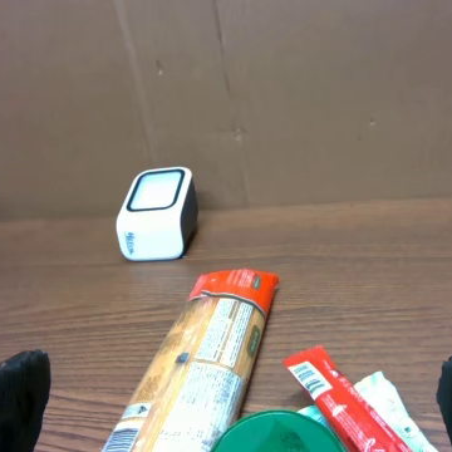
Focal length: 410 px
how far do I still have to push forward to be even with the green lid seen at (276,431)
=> about 6.3 cm
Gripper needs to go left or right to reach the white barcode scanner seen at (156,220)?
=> left
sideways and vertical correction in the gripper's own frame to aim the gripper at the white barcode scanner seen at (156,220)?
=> left: 11.7 cm; down: 14.0 cm
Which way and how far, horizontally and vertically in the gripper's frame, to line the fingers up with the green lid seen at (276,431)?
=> right: 1.4 cm; down: 9.9 cm
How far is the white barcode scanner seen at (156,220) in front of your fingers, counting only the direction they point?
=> about 40.0 cm
